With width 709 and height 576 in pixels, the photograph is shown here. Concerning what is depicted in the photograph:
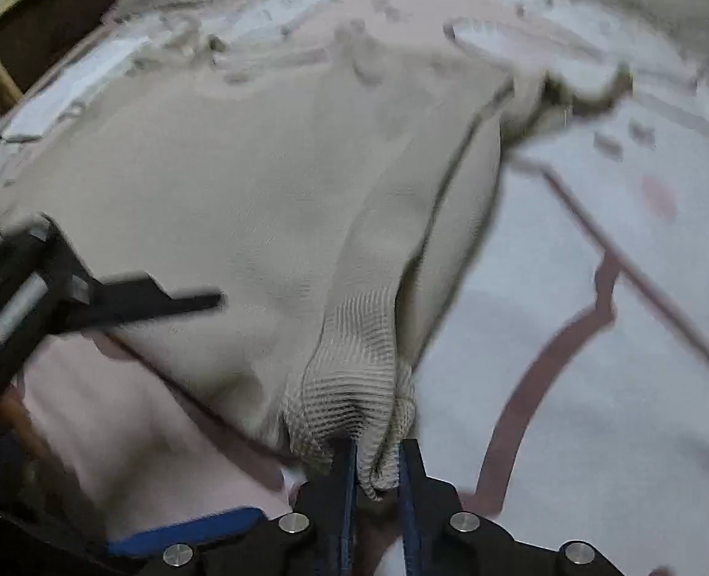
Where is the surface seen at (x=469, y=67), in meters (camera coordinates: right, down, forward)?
(0.085, -0.179, 0.253)

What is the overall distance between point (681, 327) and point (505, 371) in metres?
0.107

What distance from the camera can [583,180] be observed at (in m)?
0.198

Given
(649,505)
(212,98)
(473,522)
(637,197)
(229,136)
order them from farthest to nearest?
(212,98) → (229,136) → (637,197) → (649,505) → (473,522)

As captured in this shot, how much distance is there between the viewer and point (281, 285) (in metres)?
0.179

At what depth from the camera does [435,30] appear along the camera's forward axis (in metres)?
0.336

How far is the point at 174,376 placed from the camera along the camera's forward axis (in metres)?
0.158

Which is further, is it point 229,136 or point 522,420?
point 229,136

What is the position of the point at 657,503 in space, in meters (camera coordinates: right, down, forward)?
(0.125, 0.082, 0.097)

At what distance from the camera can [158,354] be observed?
0.535 ft

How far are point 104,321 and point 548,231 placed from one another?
7.87 inches

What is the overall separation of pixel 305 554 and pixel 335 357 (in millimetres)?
70

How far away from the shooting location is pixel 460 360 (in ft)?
0.495

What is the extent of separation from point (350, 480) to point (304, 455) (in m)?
0.035

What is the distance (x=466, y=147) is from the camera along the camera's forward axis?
189 millimetres

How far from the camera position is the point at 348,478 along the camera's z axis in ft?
0.304

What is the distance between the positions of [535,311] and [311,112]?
0.702 ft

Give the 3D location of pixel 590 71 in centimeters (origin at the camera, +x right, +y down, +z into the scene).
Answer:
(22.4, -22.9, 27.7)

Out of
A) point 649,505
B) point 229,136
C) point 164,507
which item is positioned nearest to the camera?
point 649,505

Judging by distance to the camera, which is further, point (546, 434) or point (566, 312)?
point (566, 312)

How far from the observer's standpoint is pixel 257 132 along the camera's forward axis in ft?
0.870

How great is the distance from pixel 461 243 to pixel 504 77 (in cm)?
15.5

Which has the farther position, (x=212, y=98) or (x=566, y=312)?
(x=212, y=98)
